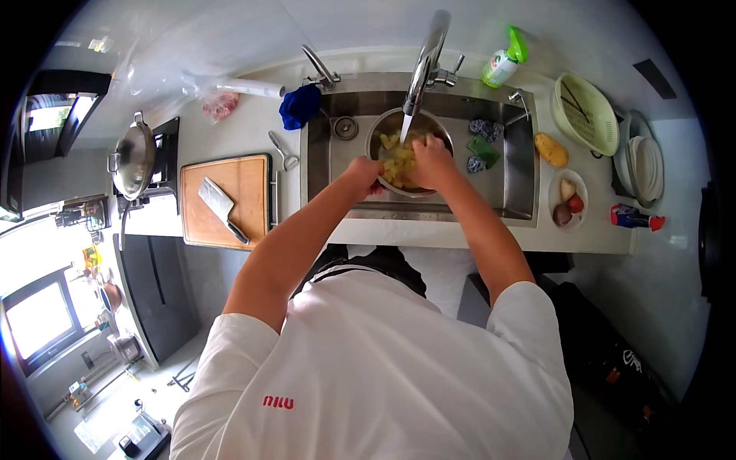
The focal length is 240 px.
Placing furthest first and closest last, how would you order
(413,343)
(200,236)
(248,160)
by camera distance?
1. (200,236)
2. (248,160)
3. (413,343)

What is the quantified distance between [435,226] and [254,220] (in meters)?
0.548

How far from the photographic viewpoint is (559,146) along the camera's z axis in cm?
45.5

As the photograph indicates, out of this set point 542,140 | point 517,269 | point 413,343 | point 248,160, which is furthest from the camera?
point 248,160

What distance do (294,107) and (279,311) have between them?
548 millimetres

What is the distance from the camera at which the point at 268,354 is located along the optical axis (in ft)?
0.715

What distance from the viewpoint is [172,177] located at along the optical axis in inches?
28.94

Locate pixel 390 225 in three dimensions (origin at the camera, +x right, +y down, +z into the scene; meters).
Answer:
(0.091, -0.044, 0.662)

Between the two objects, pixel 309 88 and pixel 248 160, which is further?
pixel 248 160

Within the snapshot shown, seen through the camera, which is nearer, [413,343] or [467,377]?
[467,377]

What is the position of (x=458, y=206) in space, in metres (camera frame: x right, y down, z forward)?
(0.188, -0.065, 0.410)

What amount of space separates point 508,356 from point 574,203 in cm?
64.1

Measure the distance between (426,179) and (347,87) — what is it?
1.279 feet

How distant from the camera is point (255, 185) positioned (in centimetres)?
67.0

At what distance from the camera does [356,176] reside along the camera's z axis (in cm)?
43.2

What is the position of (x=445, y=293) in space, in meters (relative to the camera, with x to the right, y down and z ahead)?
(0.554, 0.336, 1.399)

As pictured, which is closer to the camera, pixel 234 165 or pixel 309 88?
pixel 309 88

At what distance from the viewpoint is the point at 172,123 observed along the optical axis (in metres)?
0.665

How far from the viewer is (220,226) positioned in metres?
0.709

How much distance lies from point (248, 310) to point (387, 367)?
0.625 ft

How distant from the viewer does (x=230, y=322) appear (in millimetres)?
240

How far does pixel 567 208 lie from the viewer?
50.7 cm

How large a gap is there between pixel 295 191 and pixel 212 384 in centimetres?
58.3
